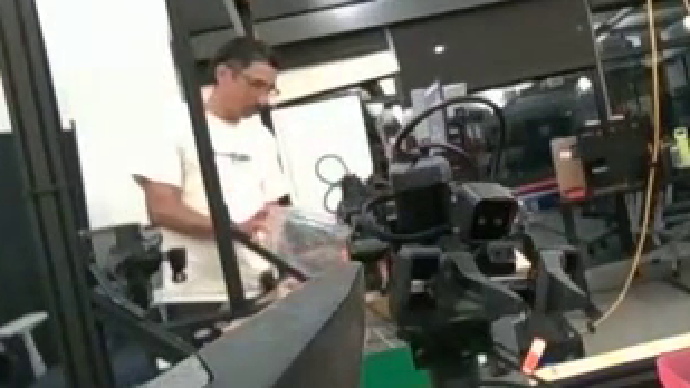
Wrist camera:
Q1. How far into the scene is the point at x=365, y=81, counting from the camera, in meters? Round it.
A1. 4.84 m from the camera.

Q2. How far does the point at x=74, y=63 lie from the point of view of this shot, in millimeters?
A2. The point at x=74, y=63 sits about 3682 mm away.

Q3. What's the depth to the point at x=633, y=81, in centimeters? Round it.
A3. That's 455 cm.

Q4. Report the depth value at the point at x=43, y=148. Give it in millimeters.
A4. Somewhere near 774 mm.

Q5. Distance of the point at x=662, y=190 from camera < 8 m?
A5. Yes

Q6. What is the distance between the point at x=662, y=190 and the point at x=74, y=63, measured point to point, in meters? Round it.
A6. I'd say 3.21 m.

